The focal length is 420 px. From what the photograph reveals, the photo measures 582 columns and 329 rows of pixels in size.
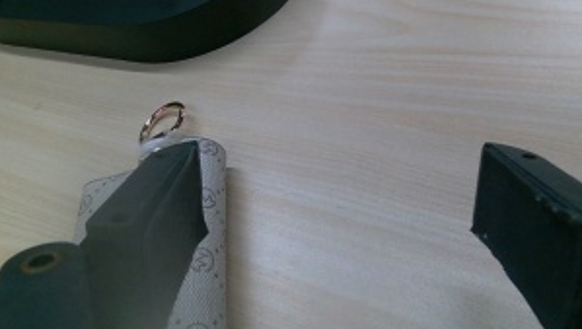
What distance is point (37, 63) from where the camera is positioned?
11.28 inches

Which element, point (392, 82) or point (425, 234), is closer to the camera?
point (425, 234)

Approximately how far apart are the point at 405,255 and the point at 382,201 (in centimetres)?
2.3

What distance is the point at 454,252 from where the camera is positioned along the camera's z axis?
144 millimetres

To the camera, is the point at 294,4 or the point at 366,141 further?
the point at 294,4

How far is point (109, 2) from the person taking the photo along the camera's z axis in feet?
0.985

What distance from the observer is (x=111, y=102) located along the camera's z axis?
240 mm

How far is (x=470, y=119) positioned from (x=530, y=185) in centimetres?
9.9

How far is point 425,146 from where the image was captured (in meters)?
0.168

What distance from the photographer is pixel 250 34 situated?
0.778 ft

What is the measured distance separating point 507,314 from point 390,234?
4.4cm

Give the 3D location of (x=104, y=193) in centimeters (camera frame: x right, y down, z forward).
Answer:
(-7.5, 1.2, 17.3)

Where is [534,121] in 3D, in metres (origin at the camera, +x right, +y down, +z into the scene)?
(0.094, -0.017, 0.159)

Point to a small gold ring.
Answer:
(162,121)

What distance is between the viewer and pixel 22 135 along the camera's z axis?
9.76 inches

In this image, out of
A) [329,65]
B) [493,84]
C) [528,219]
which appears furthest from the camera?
[329,65]

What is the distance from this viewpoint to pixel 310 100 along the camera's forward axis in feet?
0.648

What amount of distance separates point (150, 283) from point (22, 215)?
17.9 cm
